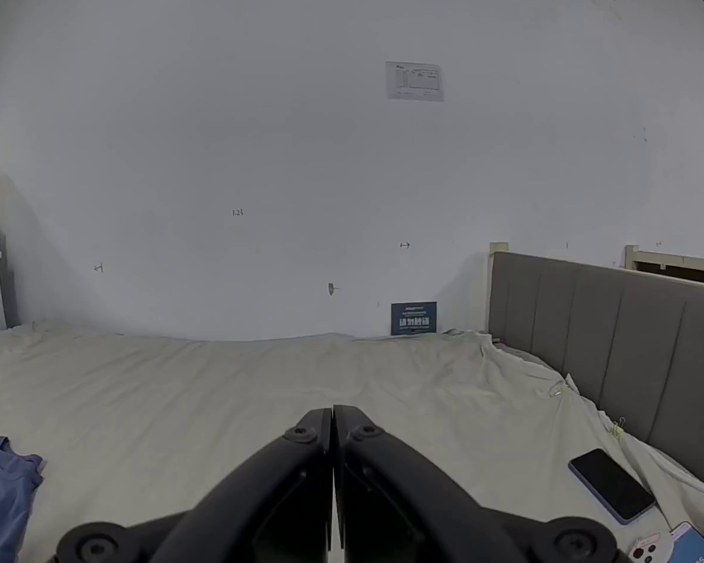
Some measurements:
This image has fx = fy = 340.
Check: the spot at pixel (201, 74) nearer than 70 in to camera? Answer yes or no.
Yes
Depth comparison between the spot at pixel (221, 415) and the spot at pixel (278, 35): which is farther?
Probably the spot at pixel (278, 35).
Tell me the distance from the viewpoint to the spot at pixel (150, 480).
16.4 in, roughly.
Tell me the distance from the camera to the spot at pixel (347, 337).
46.6 in from the camera.
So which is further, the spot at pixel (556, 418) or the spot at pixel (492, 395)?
It would be the spot at pixel (492, 395).
